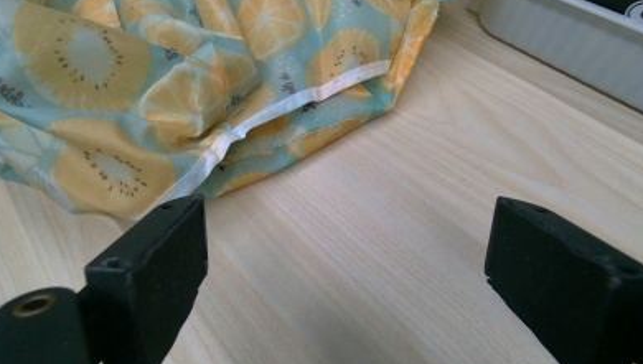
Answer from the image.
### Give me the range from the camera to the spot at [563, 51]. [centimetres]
Around 19.9 centimetres

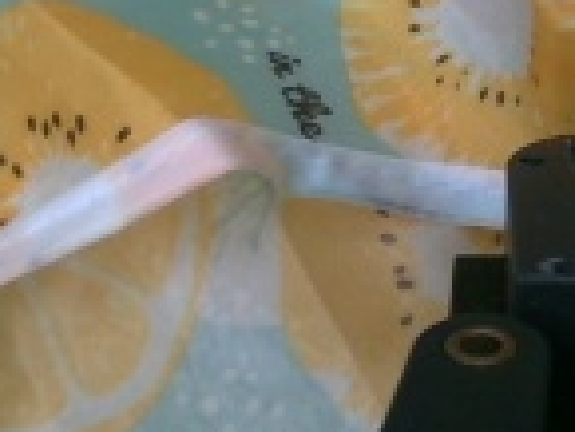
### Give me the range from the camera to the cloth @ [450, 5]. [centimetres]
Around 10.7 centimetres

